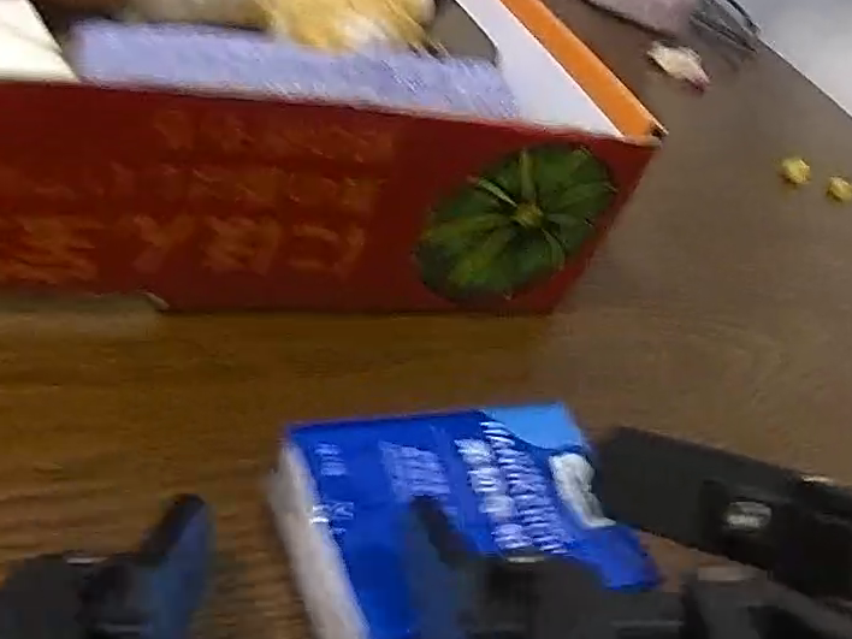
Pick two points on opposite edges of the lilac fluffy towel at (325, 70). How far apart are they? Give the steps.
Actual span: about 14.6 cm
Opposite edges: (71, 47), (507, 87)
Span in the image = sqrt((507 - 71)^2 + (87 - 47)^2) = 438 px
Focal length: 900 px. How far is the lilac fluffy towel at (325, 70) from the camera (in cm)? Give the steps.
Depth = focal length * actual span / span in the image = 900 * 14.6 / 438 = 30.0 cm
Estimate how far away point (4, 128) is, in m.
0.181
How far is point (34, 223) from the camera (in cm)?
20.1
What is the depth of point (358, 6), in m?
0.317
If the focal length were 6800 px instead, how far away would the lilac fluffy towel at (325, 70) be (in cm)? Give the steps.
Depth = focal length * actual span / span in the image = 6800 * 14.6 / 438 = 226.7 cm
